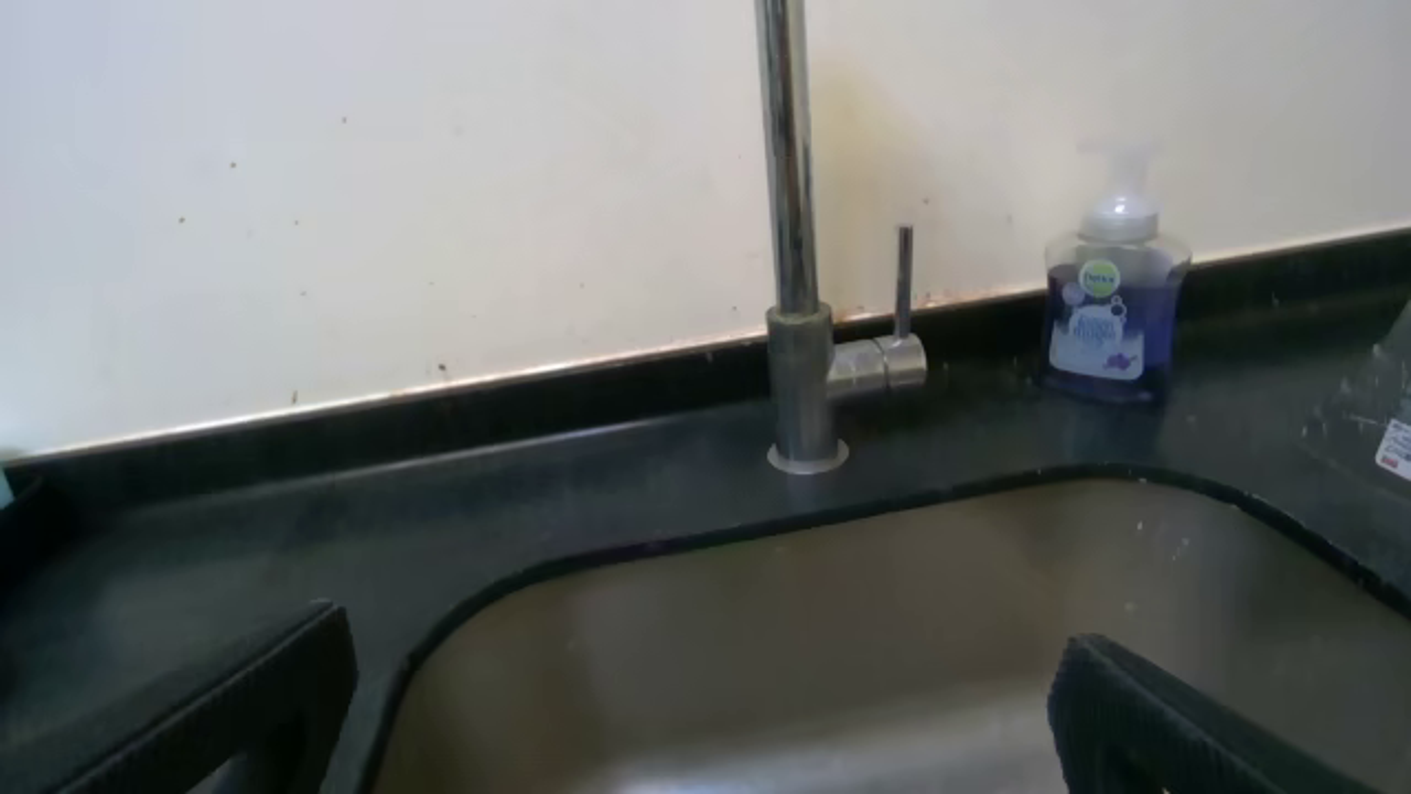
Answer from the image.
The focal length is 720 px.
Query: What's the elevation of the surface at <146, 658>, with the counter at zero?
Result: ~0.0 inches
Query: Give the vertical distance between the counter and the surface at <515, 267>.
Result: ~4.7 inches
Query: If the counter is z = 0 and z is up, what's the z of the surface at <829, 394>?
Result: ~1.7 inches
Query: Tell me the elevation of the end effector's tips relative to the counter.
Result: ~6.7 inches
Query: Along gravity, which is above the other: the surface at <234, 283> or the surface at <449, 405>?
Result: the surface at <234, 283>
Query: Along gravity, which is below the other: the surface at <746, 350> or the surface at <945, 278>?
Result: the surface at <746, 350>
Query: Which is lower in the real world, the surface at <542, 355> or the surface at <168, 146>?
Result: the surface at <542, 355>
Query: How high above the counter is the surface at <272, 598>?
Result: ~0.0 inches
